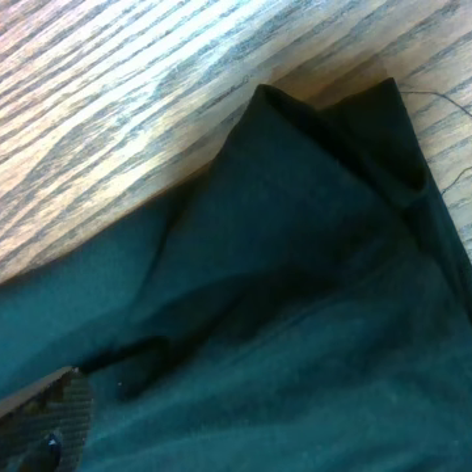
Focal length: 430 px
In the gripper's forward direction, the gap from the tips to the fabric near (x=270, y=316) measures 6.8 centimetres.
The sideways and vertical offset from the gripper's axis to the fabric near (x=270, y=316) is 0.7 centimetres left and 2.9 centimetres down.
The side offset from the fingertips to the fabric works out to 0.7 centimetres left.
